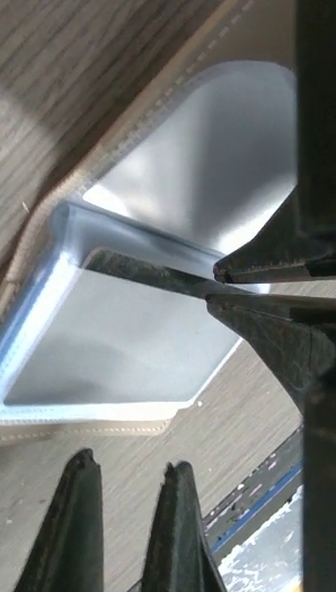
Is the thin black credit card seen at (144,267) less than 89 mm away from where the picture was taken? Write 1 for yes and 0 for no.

0

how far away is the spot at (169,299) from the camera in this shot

143 mm.

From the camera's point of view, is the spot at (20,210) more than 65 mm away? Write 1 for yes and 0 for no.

1

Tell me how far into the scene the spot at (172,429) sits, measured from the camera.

230 mm.

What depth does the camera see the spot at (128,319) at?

139 mm.

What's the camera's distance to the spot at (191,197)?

126 mm.

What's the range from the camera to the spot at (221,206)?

133 mm.

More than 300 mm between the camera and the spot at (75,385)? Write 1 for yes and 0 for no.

0

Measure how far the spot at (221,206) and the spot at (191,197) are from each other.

11 mm.

